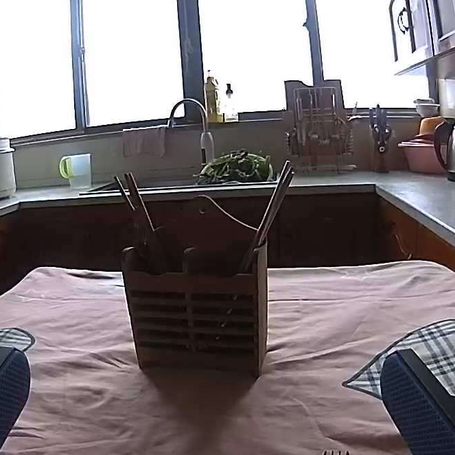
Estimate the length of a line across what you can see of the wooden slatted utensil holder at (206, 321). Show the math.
Physical size ≈ 14.8 cm
Edges: (129, 313), (266, 309)
Size in the image = √((266 − 129)² + (313 − 309)²) = 137 px
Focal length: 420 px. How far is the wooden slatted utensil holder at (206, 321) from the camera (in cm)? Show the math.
Distance = focal length × physical size ÷ size in the image = 420 × 14.8 ÷ 137 = 45.4 cm
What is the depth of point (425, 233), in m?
0.901
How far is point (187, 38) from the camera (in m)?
2.126
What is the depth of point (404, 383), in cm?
9.4
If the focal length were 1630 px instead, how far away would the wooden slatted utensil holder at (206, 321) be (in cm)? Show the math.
Distance = focal length × physical size ÷ size in the image = 1630 × 14.8 ÷ 137 = 176.1 cm
